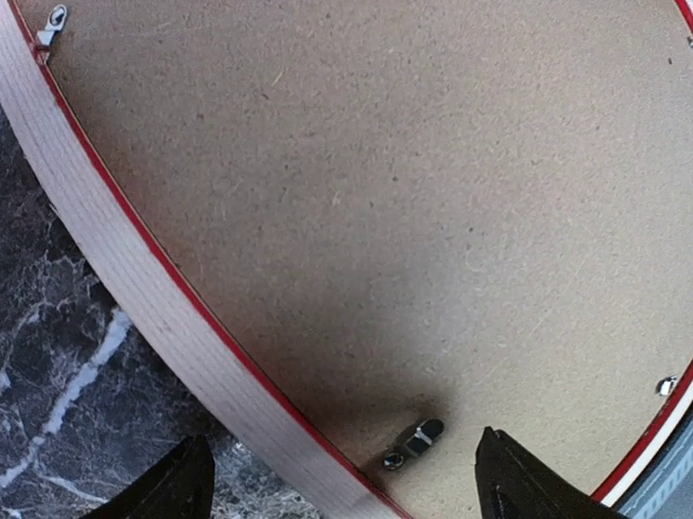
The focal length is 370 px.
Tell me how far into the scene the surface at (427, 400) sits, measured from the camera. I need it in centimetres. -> 11.2 centimetres
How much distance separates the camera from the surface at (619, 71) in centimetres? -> 11.3 centimetres
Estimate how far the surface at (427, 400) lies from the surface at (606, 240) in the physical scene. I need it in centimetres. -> 9.2 centimetres
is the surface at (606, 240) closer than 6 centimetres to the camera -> no
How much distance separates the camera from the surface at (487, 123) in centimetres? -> 10.5 centimetres
